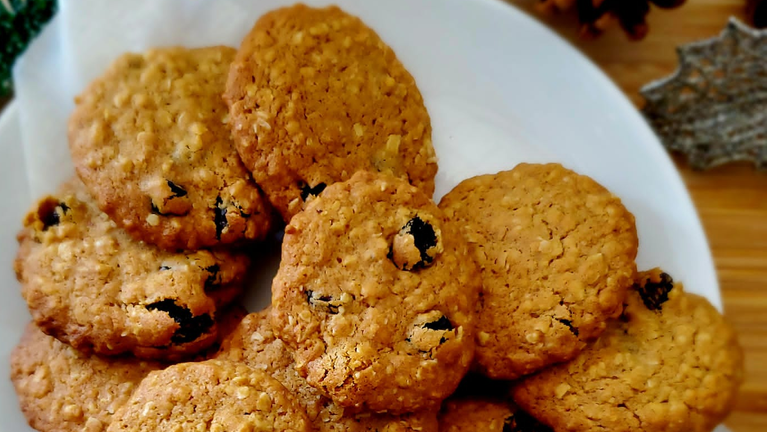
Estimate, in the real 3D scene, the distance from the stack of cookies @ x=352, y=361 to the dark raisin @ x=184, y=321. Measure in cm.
~5cm

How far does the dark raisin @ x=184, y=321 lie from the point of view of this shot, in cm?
~31cm

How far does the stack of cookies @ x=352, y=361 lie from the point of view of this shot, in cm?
~29cm

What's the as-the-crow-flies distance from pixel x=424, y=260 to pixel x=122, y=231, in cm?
~9cm

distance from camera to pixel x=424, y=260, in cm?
~30cm

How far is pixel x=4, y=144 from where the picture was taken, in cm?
~34cm

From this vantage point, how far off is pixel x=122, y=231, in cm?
~32cm

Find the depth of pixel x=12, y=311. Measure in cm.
~35cm

